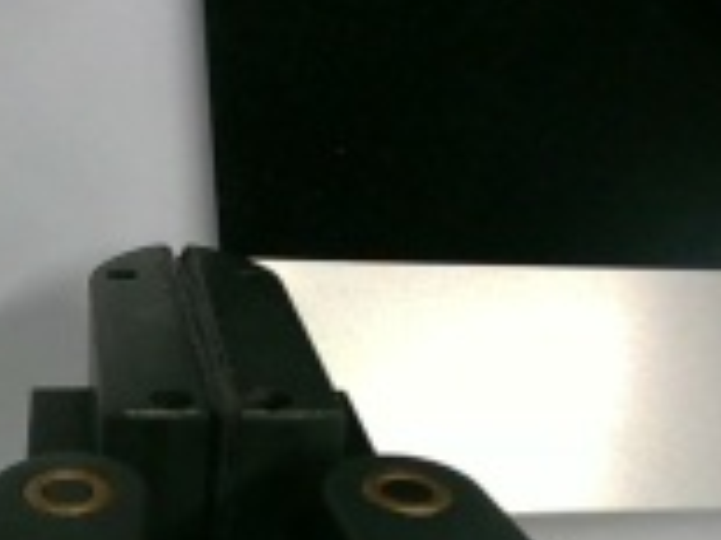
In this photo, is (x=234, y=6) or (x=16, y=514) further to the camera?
(x=234, y=6)

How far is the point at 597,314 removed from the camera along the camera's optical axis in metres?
0.121

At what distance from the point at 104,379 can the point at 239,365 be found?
1.1cm

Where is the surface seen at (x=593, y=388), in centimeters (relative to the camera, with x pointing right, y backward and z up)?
(2.4, -11.8, -1.3)

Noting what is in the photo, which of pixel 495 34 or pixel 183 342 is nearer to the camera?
pixel 183 342

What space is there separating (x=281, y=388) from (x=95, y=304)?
0.024 metres

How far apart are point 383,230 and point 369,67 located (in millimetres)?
19

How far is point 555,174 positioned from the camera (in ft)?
0.410

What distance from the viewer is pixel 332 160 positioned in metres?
0.112

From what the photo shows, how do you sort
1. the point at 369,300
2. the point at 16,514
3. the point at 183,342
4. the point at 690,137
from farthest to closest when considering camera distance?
the point at 690,137, the point at 369,300, the point at 183,342, the point at 16,514

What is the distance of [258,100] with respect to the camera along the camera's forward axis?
0.111 metres

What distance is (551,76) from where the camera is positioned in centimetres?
12.9

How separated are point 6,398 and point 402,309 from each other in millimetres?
43

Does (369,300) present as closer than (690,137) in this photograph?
Yes

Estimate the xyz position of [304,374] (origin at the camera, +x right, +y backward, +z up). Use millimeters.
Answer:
(-5, -85, -9)

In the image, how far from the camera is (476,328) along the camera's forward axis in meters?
0.114

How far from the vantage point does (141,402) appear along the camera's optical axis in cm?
7.8

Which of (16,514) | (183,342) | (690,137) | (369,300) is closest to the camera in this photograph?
(16,514)

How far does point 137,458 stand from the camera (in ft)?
0.253

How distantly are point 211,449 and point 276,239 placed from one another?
0.109 feet

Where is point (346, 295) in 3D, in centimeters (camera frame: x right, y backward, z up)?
(-0.2, -11.0, -0.3)

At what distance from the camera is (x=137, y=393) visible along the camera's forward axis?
79 millimetres
